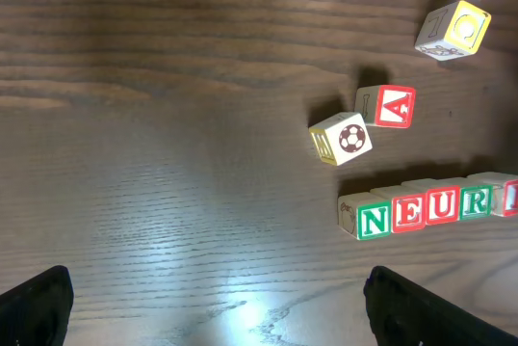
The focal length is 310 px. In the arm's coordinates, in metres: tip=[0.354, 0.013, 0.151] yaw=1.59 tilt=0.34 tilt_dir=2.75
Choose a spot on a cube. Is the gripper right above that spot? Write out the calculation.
Cube: pixel (454, 28)
Where the gripper would land: (185, 187)
Gap right in the picture ≈ 0.193 m
Gap up in the picture ≈ 0.122 m
Picture right, in the arm's axes = (cos(yaw), sin(yaw)) = (cos(1.59), sin(1.59)) = (-0.019, 1.000)
Picture up, in the arm's axes = (-sin(yaw), cos(yaw)) = (-1.000, -0.019)
Move = gap right × picture right + gap up × picture up = 0.193 × (-0.019, 1.000) + 0.122 × (-1.000, -0.019) = (-0.126, 0.191) m
Target = tip + move = (0.354, 0.013) + (-0.126, 0.191) = (0.228, 0.204) m
Length of the move = √((-0.126)² + 0.191²) = 0.229 m
Lined up (within 0.02 m)? 0.229 ≥ 0.02, so no
